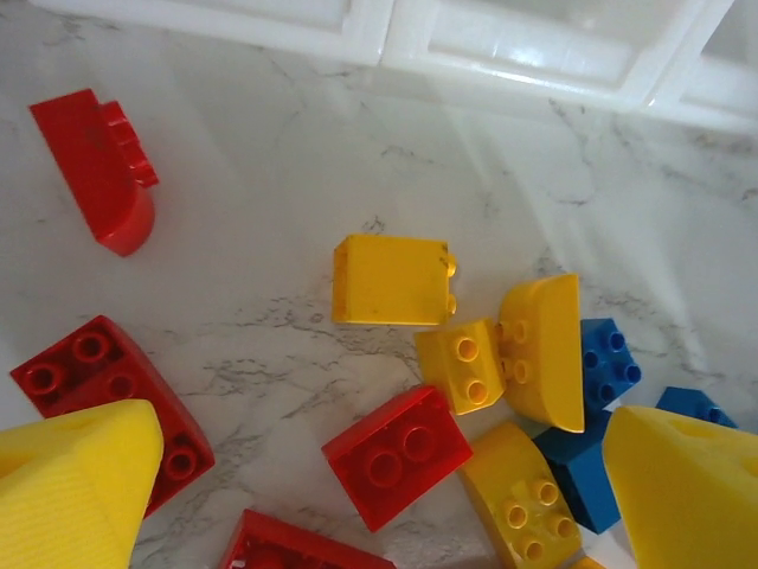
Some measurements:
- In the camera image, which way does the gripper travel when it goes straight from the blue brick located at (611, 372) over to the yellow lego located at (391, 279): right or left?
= left
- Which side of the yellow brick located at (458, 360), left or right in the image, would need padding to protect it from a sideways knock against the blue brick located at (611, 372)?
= right
